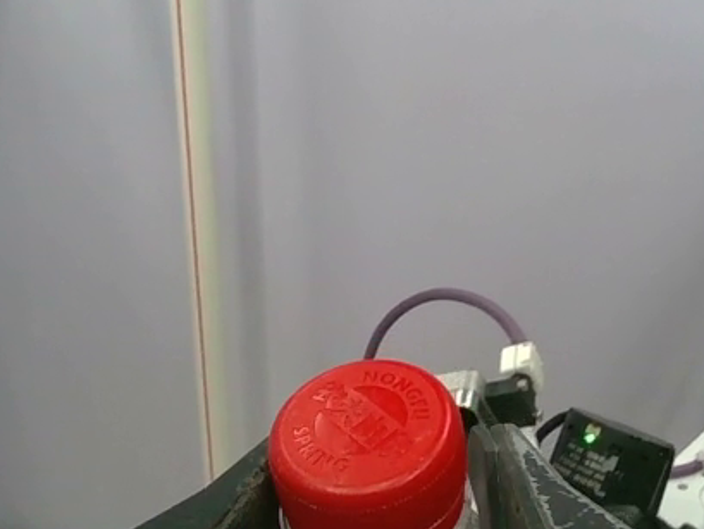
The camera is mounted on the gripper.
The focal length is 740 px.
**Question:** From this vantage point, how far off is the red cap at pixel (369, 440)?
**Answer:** 11.5 centimetres

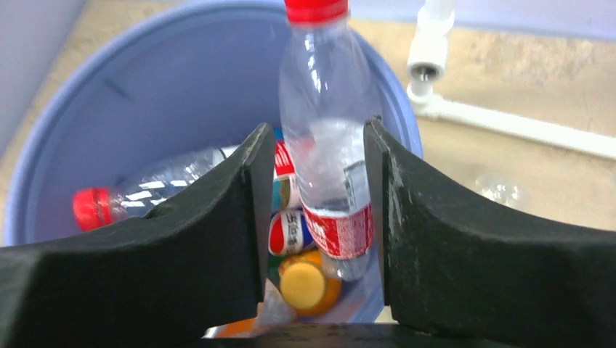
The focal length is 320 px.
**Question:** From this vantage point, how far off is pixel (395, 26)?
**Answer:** 42.4 centimetres

